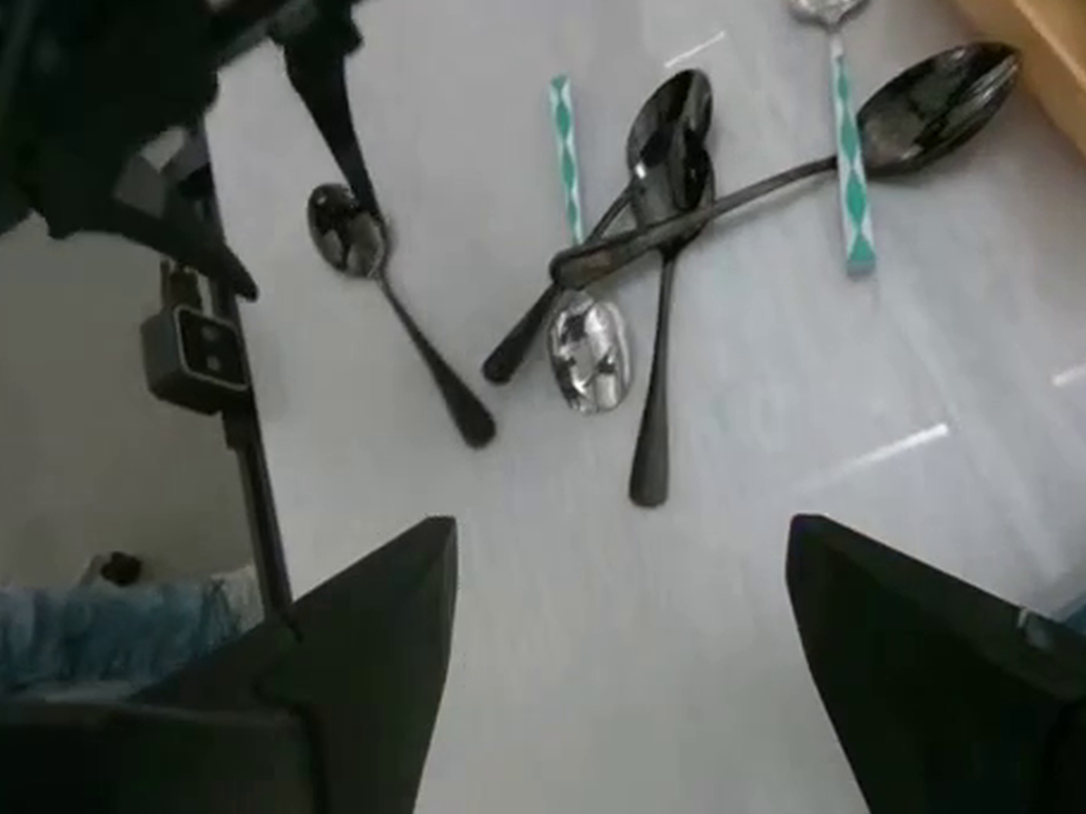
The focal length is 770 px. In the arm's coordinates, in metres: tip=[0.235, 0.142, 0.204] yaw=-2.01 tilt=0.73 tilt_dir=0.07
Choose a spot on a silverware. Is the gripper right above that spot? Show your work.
Silverware: at (932, 108)
Going straight down, the gripper lands at: (794, 588)
Error right in the picture ≈ 0.069 m
Error up in the picture ≈ 0.184 m
Picture right, in the arm's axes = (cos(yaw), sin(yaw)) = (cos(-2.01), sin(-2.01)) = (-0.425, -0.905)
Picture up, in the arm's axes = (-sin(yaw), cos(yaw)) = (0.905, -0.425)
Move = error right × picture right + error up × picture up = 0.069 × (-0.425, -0.905) + 0.184 × (0.905, -0.425) = (0.137, -0.141) m
Target = tip + move = (0.235, 0.142) + (0.137, -0.141) = (0.372, 0.001) m
Length of the move = √(0.137² + (-0.141)²) = 0.197 m
Lined up (within 0.02 m)? 0.197 ≥ 0.02, so no
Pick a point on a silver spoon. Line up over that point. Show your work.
Silver spoon: at (347, 230)
Going straight down, the gripper lands at: (794, 588)
Error right in the picture ≈ -0.209 m
Error up in the picture ≈ 0.187 m
Picture right, in the arm's axes = (cos(yaw), sin(yaw)) = (cos(-2.01), sin(-2.01)) = (-0.425, -0.905)
Picture up, in the arm's axes = (-sin(yaw), cos(yaw)) = (0.905, -0.425)
Move = error right × picture right + error up × picture up = -0.209 × (-0.425, -0.905) + 0.187 × (0.905, -0.425) = (0.258, 0.110) m
Target = tip + move = (0.235, 0.142) + (0.258, 0.110) = (0.493, 0.252) m
Length of the move = √(0.258² + 0.110²) = 0.280 m
Lined up already (within 0.02 m)? 0.280 ≥ 0.02, so no
